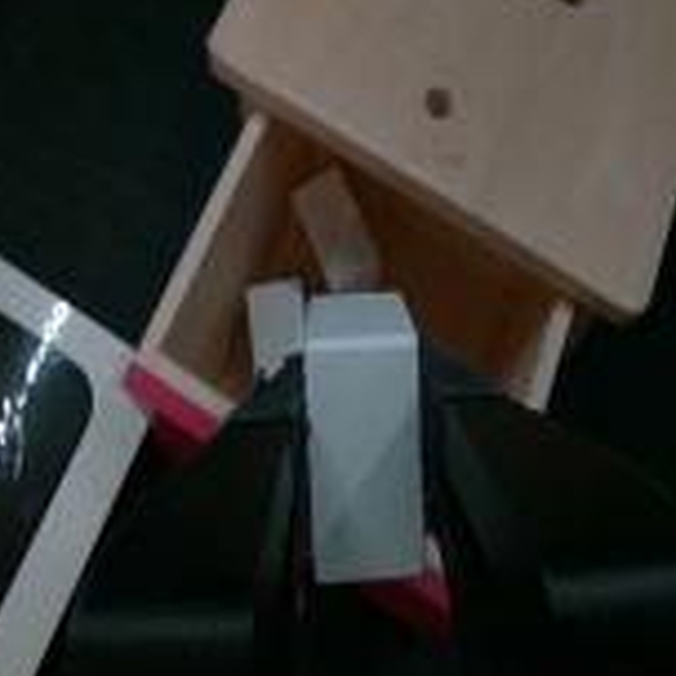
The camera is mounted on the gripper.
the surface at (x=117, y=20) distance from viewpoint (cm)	37.2
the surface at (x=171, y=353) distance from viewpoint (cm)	22.8
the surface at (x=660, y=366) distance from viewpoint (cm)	32.7
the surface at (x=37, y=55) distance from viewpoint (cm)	36.3
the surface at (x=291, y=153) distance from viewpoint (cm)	28.4
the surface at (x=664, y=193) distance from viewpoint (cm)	22.4
